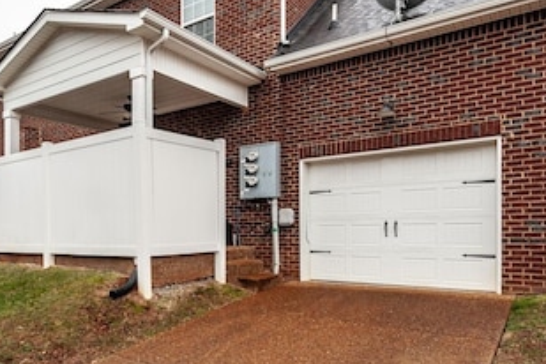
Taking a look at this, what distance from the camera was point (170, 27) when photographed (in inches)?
235

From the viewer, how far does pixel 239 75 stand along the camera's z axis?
790 centimetres

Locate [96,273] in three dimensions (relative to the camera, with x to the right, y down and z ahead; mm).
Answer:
(-2432, 1254, 5791)

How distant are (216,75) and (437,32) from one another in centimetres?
317

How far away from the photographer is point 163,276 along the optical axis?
19.4 ft

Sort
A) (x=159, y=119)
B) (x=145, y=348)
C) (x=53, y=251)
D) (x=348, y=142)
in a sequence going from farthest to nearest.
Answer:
(x=159, y=119) > (x=348, y=142) > (x=53, y=251) > (x=145, y=348)

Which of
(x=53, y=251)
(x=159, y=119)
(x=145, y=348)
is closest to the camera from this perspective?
(x=145, y=348)

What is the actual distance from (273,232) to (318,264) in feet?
2.99

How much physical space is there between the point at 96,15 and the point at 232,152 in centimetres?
348

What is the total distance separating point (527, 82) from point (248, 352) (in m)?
5.15

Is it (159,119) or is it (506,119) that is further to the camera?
(159,119)

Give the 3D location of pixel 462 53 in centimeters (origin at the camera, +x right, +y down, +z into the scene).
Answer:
(245, -173, 730)

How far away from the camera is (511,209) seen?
6941mm

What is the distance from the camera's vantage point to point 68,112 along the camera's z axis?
849 cm

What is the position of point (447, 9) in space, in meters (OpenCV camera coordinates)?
(2.25, -2.34, 7.30)

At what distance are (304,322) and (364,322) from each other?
0.64m

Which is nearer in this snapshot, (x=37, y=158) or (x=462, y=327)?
(x=462, y=327)

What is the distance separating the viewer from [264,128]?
838 cm

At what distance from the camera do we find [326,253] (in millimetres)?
7840

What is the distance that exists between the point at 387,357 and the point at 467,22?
4.90 metres

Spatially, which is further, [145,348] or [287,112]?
[287,112]

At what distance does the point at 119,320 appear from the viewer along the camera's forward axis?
4883mm

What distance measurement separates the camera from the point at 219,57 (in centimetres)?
716
